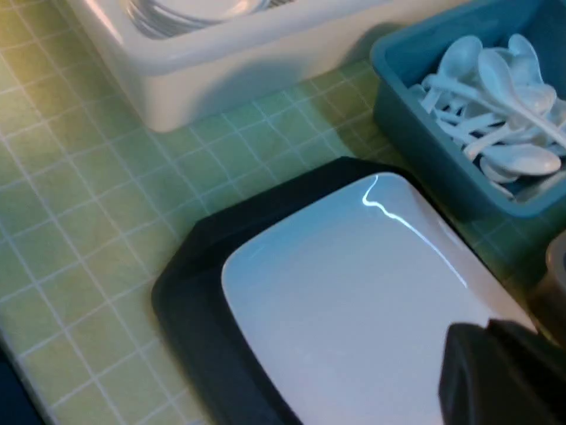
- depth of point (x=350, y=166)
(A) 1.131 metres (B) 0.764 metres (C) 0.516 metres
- (C)
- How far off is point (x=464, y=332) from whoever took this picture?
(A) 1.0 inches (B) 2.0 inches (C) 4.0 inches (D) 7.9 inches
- (C)
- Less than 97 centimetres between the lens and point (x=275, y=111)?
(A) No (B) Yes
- (B)
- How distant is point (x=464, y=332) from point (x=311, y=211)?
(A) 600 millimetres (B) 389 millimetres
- (B)
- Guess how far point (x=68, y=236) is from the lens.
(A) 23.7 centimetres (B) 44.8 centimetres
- (B)
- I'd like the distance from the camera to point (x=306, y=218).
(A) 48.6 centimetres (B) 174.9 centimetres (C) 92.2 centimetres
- (A)
